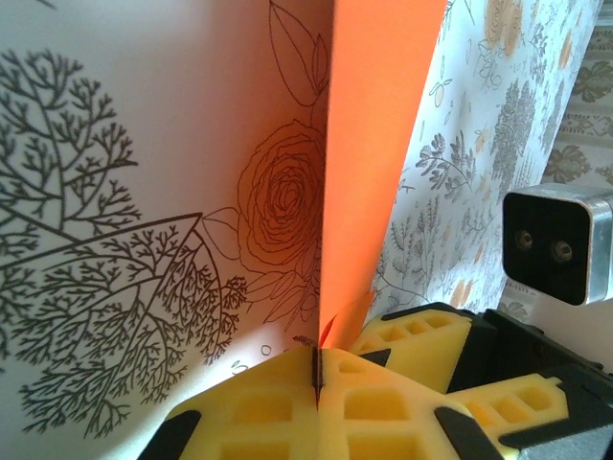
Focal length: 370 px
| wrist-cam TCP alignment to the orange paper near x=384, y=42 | 1.9cm right / 7.4cm up |
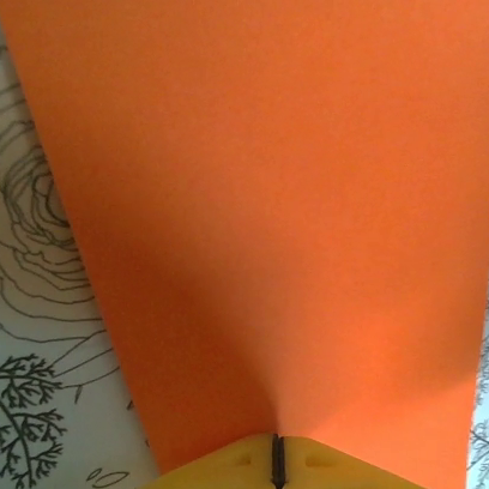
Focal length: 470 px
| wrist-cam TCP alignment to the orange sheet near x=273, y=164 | 0.1cm left / 5.5cm up |
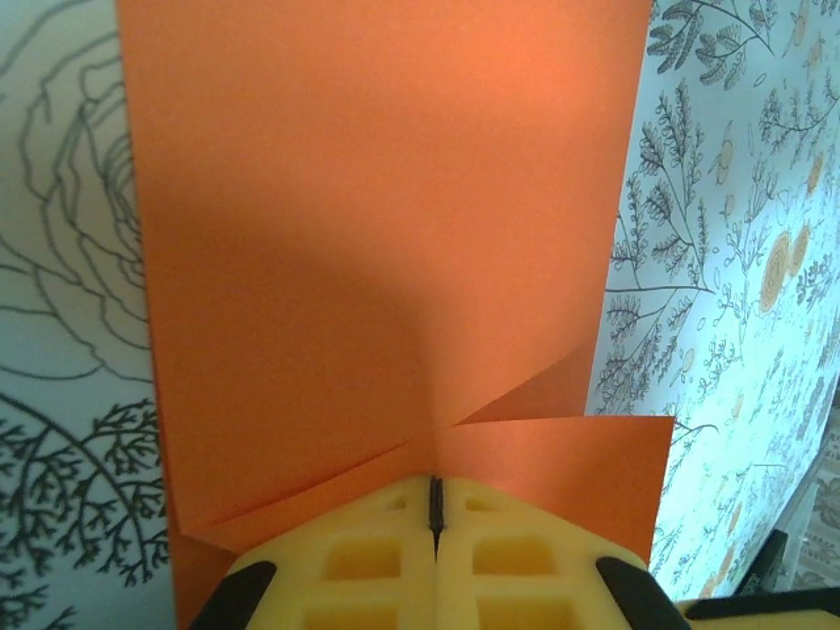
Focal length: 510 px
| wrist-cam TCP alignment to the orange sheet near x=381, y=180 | 0.8cm left / 5.8cm up |
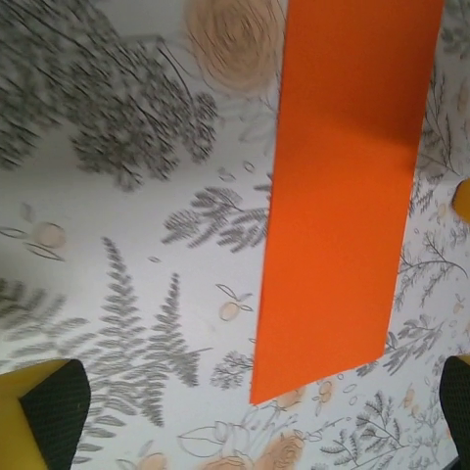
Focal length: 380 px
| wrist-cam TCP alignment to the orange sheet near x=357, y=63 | 4.3cm right / 6.7cm up |
